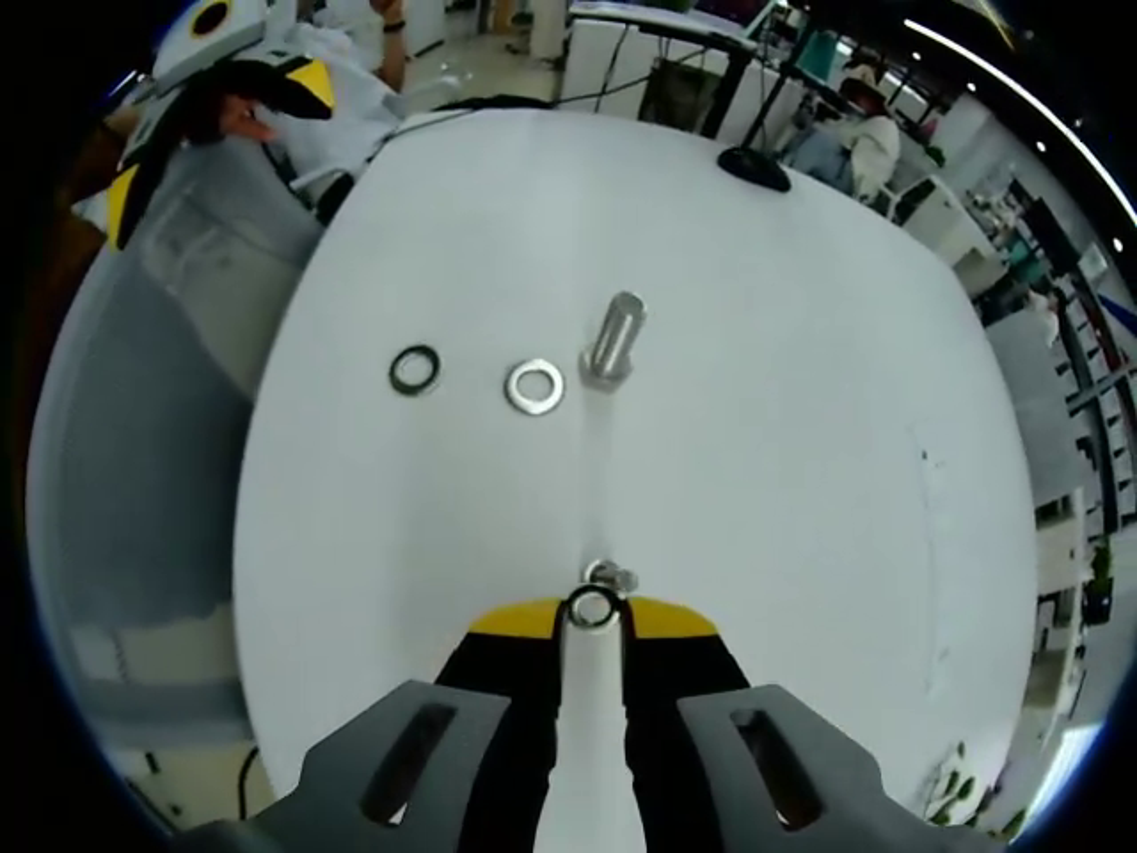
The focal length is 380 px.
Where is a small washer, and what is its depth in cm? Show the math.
Location: (535, 407)
Edge pixels: (515, 407), (555, 367)
Apparent span = √((555 − 515)² + (407 − 367)²) = 57 px
True span ≈ 3.5 cm
Depth = focal length × true span / apparent span = 380 × 3.5 / 57 = 23.3 cm
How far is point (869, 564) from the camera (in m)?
0.219
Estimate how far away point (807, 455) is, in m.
0.240
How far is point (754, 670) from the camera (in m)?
0.183
